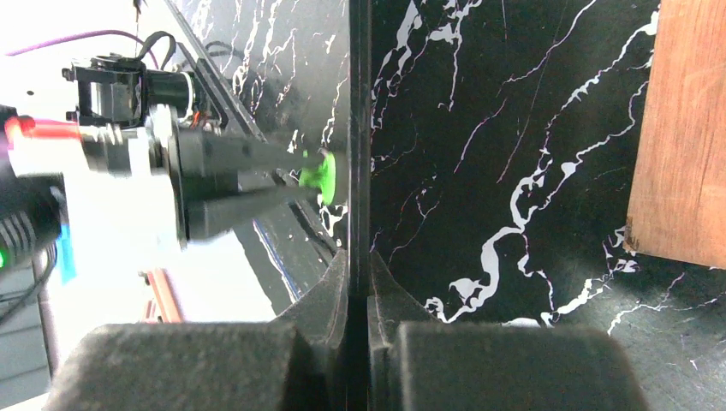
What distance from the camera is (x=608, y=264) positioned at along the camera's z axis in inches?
7.08

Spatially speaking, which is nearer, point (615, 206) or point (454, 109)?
point (615, 206)

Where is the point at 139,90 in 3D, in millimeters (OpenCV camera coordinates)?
(-271, -144, 444)

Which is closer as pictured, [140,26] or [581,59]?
[581,59]

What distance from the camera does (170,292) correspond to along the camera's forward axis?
0.75m

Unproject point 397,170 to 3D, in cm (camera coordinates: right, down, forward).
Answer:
(2.5, -2.8, 27.2)

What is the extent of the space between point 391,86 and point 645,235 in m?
0.18

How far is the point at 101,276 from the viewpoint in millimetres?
156

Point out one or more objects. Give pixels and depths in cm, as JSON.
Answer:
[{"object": "green eraser", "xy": [324, 175], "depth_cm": 27.5}]

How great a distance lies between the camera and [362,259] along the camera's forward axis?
3.89 inches

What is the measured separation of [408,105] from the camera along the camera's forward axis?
0.845 ft

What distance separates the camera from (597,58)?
174 millimetres

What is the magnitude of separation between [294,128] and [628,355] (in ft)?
1.01

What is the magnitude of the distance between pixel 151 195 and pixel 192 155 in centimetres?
4.9

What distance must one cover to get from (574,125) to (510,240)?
0.230 ft

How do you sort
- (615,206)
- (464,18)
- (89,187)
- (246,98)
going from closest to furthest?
(89,187) → (615,206) → (464,18) → (246,98)

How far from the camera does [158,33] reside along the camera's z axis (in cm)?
58.7

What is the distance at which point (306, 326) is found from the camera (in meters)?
0.08
